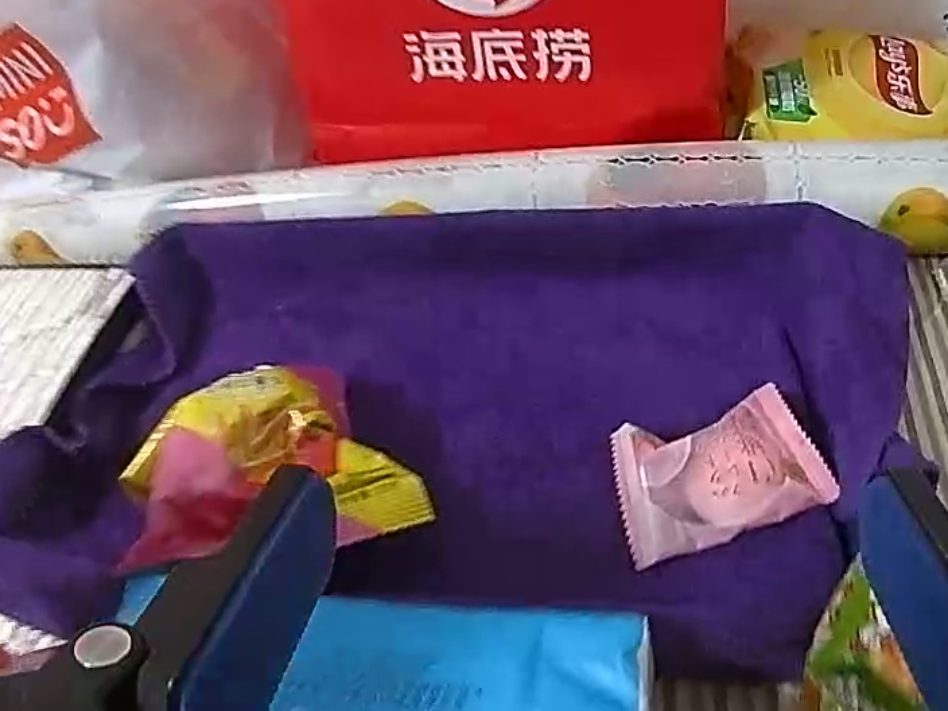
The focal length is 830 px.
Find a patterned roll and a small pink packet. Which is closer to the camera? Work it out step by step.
Patterned roll: pixel (478, 187), depth ≈ 38.6 cm
Small pink packet: pixel (721, 484), depth ≈ 27.0 cm
Depths: 27.0 < 38.6
Closer to the camera: small pink packet
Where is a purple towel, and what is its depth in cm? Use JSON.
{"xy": [505, 349], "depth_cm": 35.6}
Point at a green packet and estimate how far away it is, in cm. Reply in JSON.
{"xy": [855, 686], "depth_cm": 17.0}
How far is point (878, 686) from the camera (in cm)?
17.1
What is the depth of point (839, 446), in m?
0.271
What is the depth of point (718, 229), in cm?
37.3
